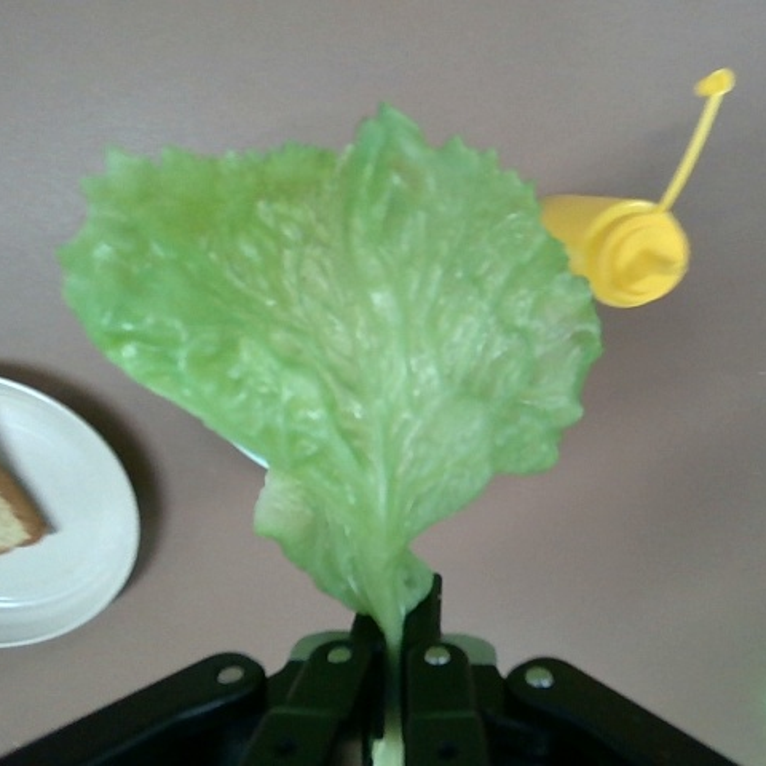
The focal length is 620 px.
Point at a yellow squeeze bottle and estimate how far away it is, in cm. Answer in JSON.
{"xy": [626, 246], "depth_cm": 26.3}
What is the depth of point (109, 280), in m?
0.12
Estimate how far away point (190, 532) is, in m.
0.44
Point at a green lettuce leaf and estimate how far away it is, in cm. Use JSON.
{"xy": [367, 311], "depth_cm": 12.1}
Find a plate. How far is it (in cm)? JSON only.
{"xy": [31, 594], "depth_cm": 43.4}
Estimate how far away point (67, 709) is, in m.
0.47
